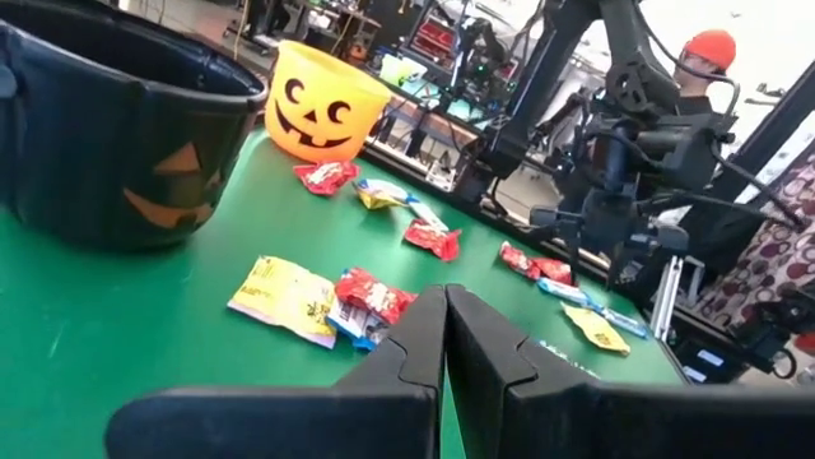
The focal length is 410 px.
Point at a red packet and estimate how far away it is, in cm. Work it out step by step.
Location: (439, 241)
Opposite edges: (406, 232), (458, 248)
Size in pixels = sqrt((458 - 406)^2 + (248 - 232)^2) = 54 px
Physical size: about 7.4 cm
Distance from the camera = focal length * physical size / size in pixels = 410 * 7.4 / 54 = 56.2 cm
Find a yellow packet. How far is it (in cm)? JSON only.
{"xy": [601, 333], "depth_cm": 55.8}
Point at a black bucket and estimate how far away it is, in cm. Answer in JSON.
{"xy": [129, 106], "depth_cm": 22.1}
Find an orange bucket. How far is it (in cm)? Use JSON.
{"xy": [326, 102], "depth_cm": 55.5}
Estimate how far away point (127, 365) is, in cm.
22.8
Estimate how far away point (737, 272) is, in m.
2.759
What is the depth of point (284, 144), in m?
0.594
